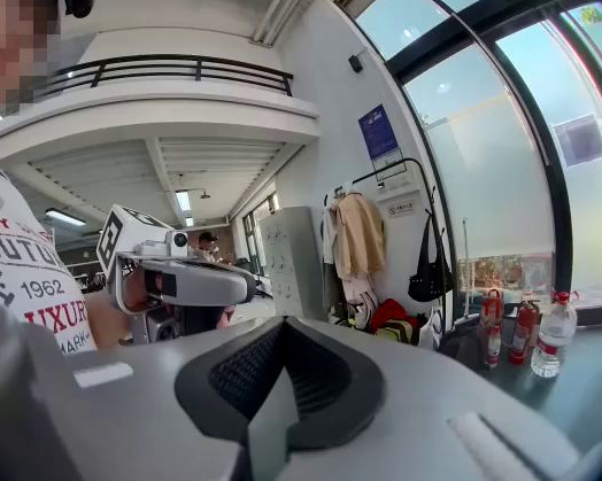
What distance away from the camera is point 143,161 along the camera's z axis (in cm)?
183.8

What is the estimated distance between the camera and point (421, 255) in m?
1.101

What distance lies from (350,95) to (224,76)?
162.9cm

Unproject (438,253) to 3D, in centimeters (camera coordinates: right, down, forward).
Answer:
(96.4, 9.7, 105.7)

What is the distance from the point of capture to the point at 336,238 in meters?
1.550

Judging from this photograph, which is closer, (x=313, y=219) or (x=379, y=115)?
(x=379, y=115)

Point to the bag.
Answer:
(429, 276)

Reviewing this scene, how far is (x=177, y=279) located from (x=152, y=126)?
1.921 m

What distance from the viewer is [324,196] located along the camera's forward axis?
2.229 m

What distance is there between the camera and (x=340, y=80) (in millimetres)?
1576

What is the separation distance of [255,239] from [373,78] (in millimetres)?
4372

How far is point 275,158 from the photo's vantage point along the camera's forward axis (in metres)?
2.945

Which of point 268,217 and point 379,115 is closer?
point 379,115

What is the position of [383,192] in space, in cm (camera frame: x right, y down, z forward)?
(78.4, -45.1, 154.2)

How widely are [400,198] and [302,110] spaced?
1.597m

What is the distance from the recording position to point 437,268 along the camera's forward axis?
1067mm

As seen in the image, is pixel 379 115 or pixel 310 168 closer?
pixel 379 115

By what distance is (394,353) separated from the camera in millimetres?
65
